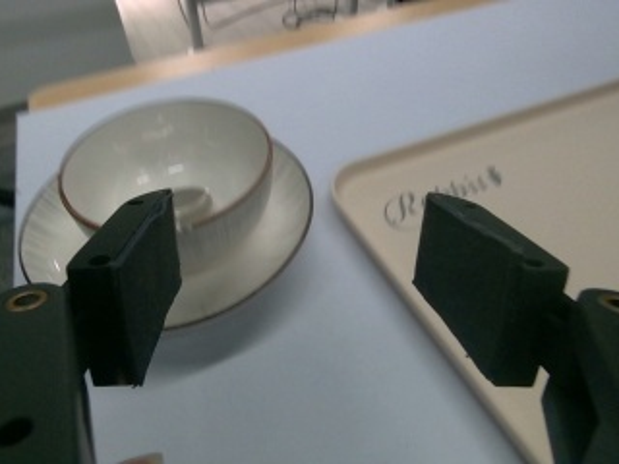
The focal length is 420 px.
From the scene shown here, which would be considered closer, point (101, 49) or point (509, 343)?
point (509, 343)

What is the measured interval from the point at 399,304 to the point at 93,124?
31.5 cm

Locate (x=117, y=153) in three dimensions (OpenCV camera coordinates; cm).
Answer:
(-11.8, -4.8, 24.8)

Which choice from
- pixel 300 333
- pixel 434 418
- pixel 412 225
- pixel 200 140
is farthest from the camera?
pixel 412 225

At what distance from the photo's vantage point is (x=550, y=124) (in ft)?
1.204

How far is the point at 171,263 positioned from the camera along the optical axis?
0.104 metres

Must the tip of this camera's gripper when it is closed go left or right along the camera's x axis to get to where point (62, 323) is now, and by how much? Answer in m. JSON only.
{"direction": "left", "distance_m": 0.034}

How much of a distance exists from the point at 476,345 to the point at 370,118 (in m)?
0.313

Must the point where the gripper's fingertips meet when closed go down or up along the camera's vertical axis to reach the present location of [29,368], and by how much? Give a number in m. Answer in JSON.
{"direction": "down", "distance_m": 0.024}

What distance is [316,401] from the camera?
0.686 ft

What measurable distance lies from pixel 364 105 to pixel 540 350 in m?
0.340

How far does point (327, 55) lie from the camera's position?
0.464 meters

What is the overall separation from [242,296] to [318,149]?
0.547 ft

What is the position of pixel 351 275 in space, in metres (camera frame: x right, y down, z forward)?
(0.025, 0.027, 0.261)

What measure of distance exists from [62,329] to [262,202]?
160mm

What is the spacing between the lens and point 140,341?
0.267ft

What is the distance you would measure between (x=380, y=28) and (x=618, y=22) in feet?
0.879

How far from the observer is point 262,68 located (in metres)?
0.443

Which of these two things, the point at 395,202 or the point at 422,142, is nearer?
the point at 395,202

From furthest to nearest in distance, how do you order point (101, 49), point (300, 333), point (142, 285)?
point (101, 49) > point (300, 333) > point (142, 285)

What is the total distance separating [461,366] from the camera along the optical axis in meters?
0.215

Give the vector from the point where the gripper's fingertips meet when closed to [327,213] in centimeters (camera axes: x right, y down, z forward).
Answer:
(1.7, -0.8, 19.0)

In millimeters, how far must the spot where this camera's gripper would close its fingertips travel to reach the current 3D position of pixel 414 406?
146

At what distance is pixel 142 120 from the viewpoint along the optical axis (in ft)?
0.841

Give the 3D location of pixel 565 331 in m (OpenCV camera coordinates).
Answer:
(0.045, 0.017, 0.078)

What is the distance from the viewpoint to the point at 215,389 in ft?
0.693

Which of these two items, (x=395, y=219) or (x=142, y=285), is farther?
(x=395, y=219)
